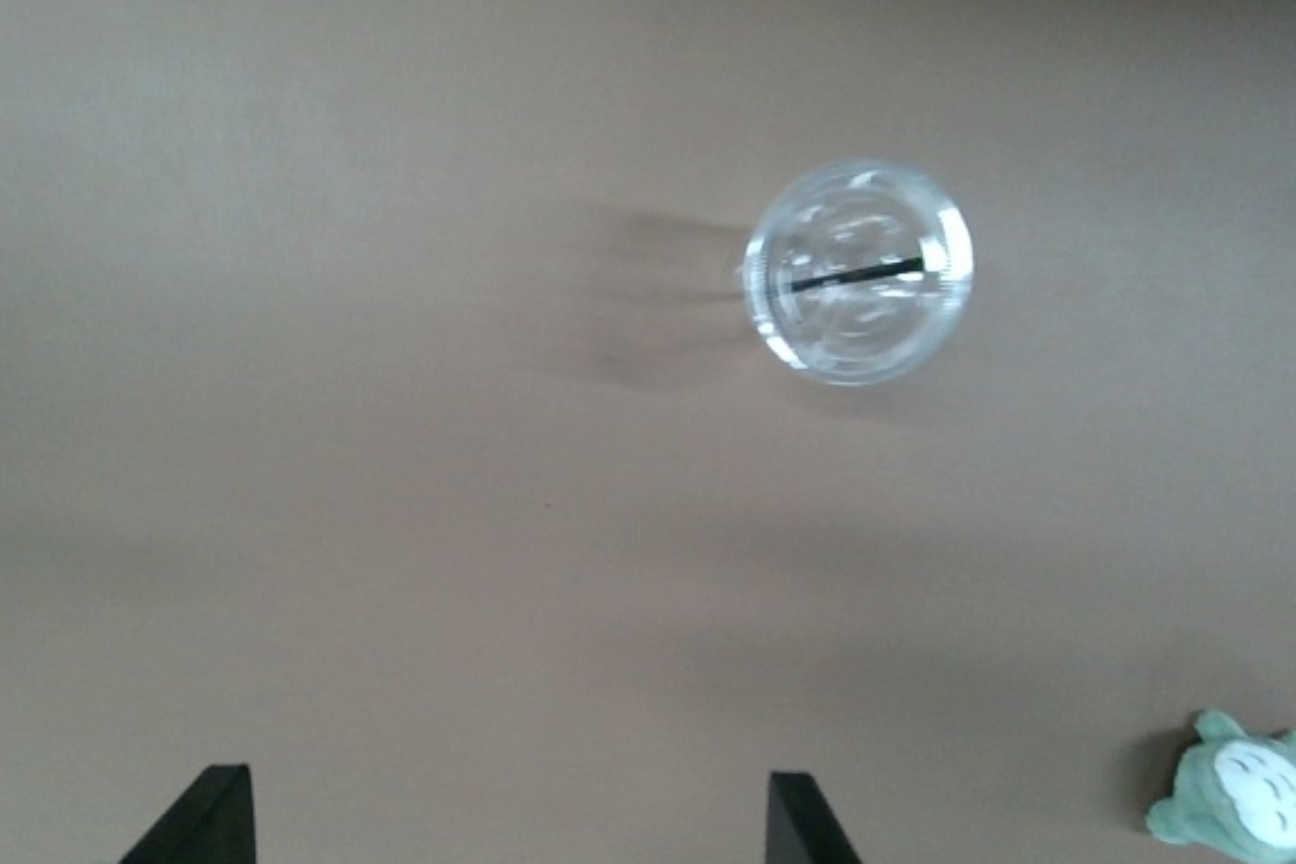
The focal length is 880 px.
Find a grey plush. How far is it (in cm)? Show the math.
Position in the image: (1231, 788)
Endpoints: (1217, 852), (1248, 733)
Span in pixels = √((1248 − 1217)² + (852 − 733)²) = 123 px
Actual span ≈ 7.8 cm
Distance from the camera = focal length × actual span ÷ span in pixels = 880 × 7.8 ÷ 123 = 55.8 cm
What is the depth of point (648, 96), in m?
0.506
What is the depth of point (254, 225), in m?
0.517
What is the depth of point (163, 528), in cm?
55.0
